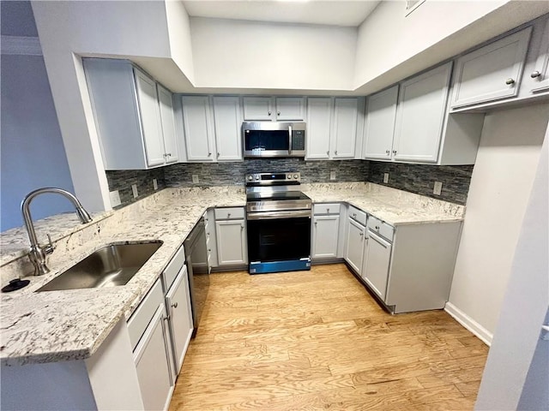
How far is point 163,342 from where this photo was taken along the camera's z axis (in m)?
1.25

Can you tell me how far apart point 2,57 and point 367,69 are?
3.41 meters

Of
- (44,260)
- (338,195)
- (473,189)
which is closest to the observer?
(44,260)

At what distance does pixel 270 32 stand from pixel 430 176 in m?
2.32

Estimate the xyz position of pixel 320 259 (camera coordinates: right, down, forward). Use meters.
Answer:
(0.64, 0.76, 2.99)

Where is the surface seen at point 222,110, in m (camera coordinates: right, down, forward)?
(-0.66, -1.21, 2.71)

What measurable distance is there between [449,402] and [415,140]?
2013mm

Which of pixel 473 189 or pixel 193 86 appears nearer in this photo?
pixel 473 189

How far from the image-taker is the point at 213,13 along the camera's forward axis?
7.13 ft

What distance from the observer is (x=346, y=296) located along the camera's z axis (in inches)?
93.0

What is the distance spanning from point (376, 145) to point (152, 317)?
280cm

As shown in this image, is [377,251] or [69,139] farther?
[377,251]

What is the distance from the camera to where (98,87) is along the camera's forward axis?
63.1 inches

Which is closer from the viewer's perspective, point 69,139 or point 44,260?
point 44,260

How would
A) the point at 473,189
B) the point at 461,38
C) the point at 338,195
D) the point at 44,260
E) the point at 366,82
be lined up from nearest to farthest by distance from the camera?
the point at 44,260 < the point at 461,38 < the point at 473,189 < the point at 366,82 < the point at 338,195

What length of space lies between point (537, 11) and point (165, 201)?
3460mm

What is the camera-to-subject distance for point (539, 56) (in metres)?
1.17

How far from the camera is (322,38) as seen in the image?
2.46 m

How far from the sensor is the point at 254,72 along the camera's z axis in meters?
2.43

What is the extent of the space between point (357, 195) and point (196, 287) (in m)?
2.39

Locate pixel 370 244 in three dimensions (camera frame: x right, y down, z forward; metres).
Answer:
(1.04, 0.42, 2.32)

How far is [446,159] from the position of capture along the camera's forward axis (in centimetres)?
179

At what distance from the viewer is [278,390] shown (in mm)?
1441
